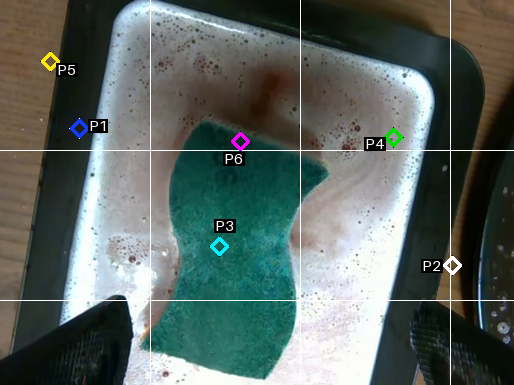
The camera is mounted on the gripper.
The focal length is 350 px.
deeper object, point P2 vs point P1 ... point P2
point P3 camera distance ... 179 millimetres
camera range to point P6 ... 176 millimetres
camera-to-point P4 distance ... 191 millimetres
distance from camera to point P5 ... 177 millimetres
